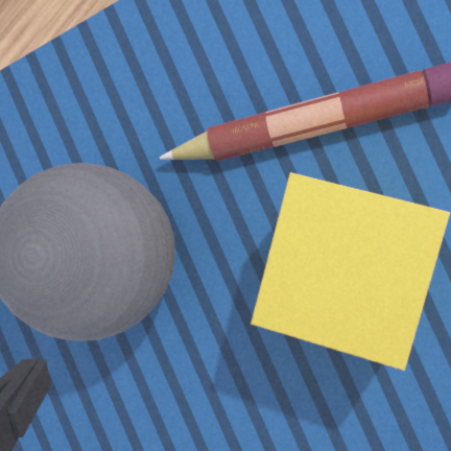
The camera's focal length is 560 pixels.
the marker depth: 7.1 inches
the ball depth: 6.1 inches
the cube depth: 5.9 inches
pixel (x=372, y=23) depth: 7.4 inches
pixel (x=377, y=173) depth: 7.5 inches
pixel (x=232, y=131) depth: 7.4 inches
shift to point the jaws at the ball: left 2.1 inches, up 0.6 inches
